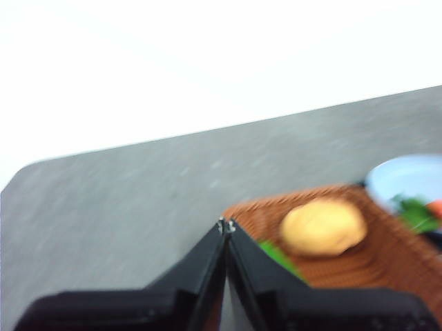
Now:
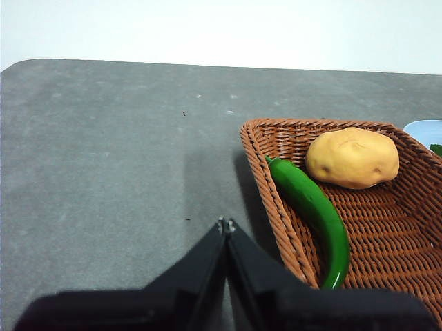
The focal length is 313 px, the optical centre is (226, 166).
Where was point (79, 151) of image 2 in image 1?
[86, 262]
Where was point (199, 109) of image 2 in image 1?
[186, 187]
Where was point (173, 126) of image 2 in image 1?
[164, 213]
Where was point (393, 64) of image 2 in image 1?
[358, 93]
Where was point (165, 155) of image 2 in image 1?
[160, 249]
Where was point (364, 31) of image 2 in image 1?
[324, 73]
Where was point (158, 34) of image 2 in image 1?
[139, 117]
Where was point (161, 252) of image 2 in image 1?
out of view
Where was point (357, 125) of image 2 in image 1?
[321, 193]
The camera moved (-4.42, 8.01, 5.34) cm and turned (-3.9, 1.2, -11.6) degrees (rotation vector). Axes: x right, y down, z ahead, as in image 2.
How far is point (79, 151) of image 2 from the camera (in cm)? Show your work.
Match in image 1: (86, 262)
Lens distortion: small
Without the rotation = (86, 262) rotated by (3.9, -1.2, 11.6) degrees = (66, 210)
Parallax in y = 210 - 151 = 59 px
Pixels from centre = 210 - 166 = 44 px
Depth = (focal length · move down - pixels from centre · move ahead) / parallax = (313 · 8.01 - 44 · 5.34) / 59 = (2507.13 - 234.96) / 59 = 2272.17 / 59 = 38.5 cm
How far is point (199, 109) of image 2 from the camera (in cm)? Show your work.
Match in image 1: (186, 187)
Lens distortion: small
Without the rotation = (186, 187) rotated by (3.9, -1.2, 11.6) degrees = (178, 157)
Parallax in y = 157 - 109 = 48 px
Pixels from centre = 157 - 166 = -9 px
Depth = (focal length · move down - pixels from centre · move ahead) / parallax = (313 · 8.01 - (-9) · 5.34) / 48 = (2507.13 - (-48.06)) / 48 = 2555.19 / 48 = 53.2 cm
